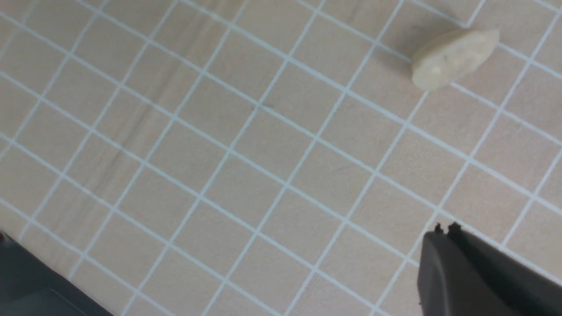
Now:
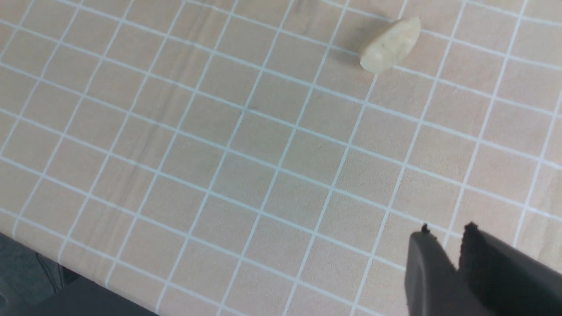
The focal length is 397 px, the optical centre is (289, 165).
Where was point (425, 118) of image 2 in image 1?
[475, 157]
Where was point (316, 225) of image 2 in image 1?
[319, 259]
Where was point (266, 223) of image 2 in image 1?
[261, 246]
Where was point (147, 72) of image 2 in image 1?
[148, 38]
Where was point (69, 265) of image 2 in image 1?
[30, 250]
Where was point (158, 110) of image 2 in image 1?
[156, 87]
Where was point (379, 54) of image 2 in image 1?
[438, 68]
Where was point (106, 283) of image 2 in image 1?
[69, 278]
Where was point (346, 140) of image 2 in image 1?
[373, 166]
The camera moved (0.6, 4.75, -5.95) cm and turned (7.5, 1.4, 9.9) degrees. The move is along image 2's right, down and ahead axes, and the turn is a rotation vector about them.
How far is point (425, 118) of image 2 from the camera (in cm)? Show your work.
In image 1: (475, 157)
Lens distortion: small
Without the rotation = (475, 157) rotated by (-7.5, -1.4, -9.9) degrees = (464, 178)
Disparity in y = 178 − 118 = 60 px
Pixels from centre = 178 − 165 = 13 px
Depth = (focal length × move down − pixels from centre × move ahead) ÷ disparity = (397 × 4.75 − 13 × (-5.95)) ÷ 60 = (1885.75 − (-77.35)) ÷ 60 = 1963.1 ÷ 60 = 32.7 cm
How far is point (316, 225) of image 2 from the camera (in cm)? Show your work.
In image 1: (319, 259)
Lens distortion: small
Without the rotation = (319, 259) rotated by (-7.5, -1.4, -9.9) degrees = (331, 309)
Disparity in y = 309 − 225 = 84 px
Pixels from centre = 309 − 165 = 144 px
Depth = (focal length × move down − pixels from centre × move ahead) ÷ disparity = (397 × 4.75 − 144 × (-5.95)) ÷ 84 = (1885.75 − (-856.8)) ÷ 84 = 2742.55 ÷ 84 = 32.6 cm
